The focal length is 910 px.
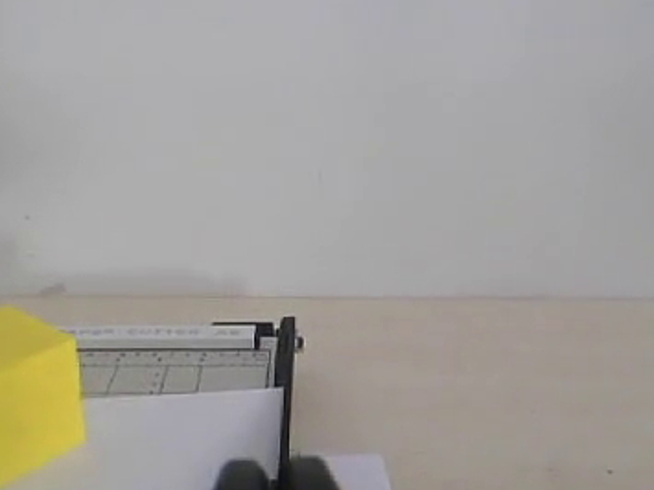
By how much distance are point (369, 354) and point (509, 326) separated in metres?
0.109

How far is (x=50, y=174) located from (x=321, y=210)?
0.201 metres

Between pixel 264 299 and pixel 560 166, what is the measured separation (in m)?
0.236

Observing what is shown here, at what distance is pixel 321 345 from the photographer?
623 millimetres

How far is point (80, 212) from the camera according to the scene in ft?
2.206

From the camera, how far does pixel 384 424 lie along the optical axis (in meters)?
0.532

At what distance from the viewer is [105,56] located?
621 millimetres

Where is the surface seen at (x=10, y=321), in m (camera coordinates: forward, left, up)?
(0.448, 0.159, -0.038)

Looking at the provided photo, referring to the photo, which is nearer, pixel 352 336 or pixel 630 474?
pixel 630 474

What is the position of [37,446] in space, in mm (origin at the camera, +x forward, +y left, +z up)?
(431, 140, -98)

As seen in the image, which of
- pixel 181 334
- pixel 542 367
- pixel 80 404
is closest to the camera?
pixel 80 404

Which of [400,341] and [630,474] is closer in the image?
[630,474]

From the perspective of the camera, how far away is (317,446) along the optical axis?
51.1cm

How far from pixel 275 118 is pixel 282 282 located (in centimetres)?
13.1

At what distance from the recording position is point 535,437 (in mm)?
522

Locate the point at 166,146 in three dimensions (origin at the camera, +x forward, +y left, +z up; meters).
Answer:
(0.648, 0.115, 0.071)

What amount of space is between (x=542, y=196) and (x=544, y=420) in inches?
7.35

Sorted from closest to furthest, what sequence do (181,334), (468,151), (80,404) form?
(80,404) → (181,334) → (468,151)

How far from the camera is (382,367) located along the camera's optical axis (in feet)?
1.957

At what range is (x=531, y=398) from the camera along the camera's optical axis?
562 millimetres

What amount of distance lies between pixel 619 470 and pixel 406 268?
0.788 ft

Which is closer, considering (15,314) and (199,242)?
(15,314)

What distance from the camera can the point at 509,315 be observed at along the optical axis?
0.668 metres
